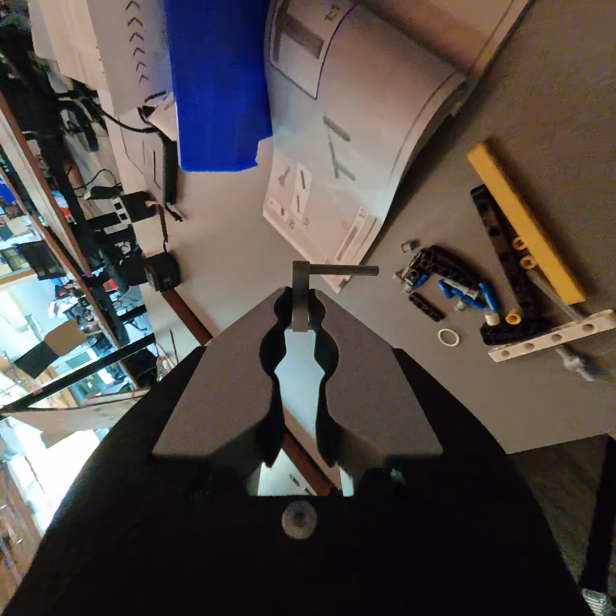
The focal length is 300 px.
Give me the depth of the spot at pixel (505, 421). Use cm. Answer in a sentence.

That's 23.6 cm.

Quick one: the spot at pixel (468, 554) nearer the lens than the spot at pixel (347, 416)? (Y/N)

Y

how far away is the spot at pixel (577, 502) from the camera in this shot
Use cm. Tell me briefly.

Close to 100.6 cm.

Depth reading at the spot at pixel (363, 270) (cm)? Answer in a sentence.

That's 13.5 cm.

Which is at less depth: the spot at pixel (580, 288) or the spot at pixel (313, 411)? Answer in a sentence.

The spot at pixel (580, 288) is the nearer one.

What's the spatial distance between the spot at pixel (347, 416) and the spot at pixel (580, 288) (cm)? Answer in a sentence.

It comes to 16.8 cm.

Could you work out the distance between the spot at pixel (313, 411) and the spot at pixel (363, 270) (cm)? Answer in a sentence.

That's roughly 39.7 cm.

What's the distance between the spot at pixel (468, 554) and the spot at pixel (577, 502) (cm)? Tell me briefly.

~146.8 cm

